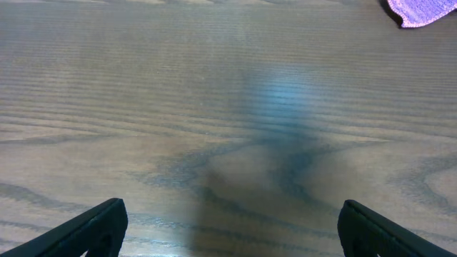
Prompt: How should I move — left/right, up/down — so the gripper aims at the purple cloth @ (419, 11)?
a: left 0.219 meters; down 0.077 meters b: right 0.219 meters; up 0.077 meters c: right 0.219 meters; down 0.077 meters d: left 0.219 meters; up 0.077 meters
Response: b

Prompt: Looking down the gripper's axis, how far ahead of the tips is the purple cloth @ (419, 11)?
a: 0.105 meters b: 0.228 meters
Response: b

